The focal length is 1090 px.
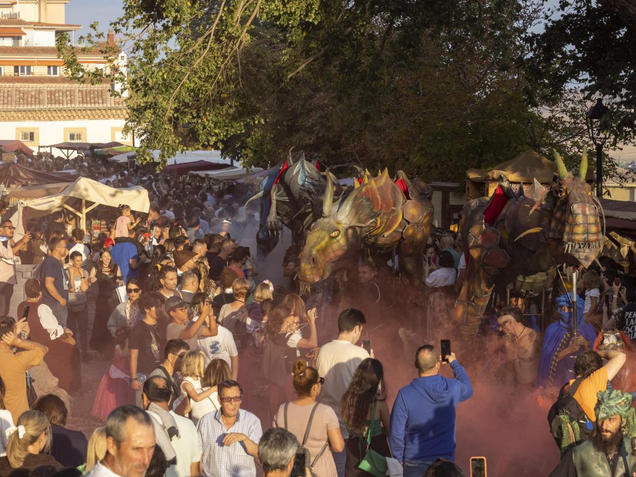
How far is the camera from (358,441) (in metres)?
7.58

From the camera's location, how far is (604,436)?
6143 millimetres

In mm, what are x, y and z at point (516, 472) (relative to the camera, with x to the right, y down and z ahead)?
(1841, 2164, 10102)

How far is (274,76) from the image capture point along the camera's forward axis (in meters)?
19.9

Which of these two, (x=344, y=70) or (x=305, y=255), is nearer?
(x=305, y=255)

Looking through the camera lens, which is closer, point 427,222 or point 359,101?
point 427,222

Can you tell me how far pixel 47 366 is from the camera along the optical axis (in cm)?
1255

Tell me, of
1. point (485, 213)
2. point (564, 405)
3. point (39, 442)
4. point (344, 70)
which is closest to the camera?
point (39, 442)

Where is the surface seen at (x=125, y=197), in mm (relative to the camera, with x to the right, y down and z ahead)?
(-4063, -871, 23164)

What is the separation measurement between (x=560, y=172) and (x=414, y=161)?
1515cm

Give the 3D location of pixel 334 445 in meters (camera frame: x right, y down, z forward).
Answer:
(0.10, 1.32, 6.98)

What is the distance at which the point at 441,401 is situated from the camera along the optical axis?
7.39 m

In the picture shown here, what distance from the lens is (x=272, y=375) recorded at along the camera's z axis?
32.9 feet

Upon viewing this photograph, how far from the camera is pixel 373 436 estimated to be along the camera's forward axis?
757cm

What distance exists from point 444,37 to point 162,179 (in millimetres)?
20881

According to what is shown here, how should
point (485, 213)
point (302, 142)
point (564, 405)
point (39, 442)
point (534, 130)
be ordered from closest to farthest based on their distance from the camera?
point (39, 442) → point (564, 405) → point (485, 213) → point (534, 130) → point (302, 142)

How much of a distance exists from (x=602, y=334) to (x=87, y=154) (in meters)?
67.8

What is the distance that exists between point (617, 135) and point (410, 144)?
25.2ft

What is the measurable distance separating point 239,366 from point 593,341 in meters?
3.56

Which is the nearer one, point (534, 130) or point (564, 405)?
point (564, 405)

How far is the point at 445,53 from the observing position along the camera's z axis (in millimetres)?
29134

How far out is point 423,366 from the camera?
24.3ft

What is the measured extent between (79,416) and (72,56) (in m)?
7.04
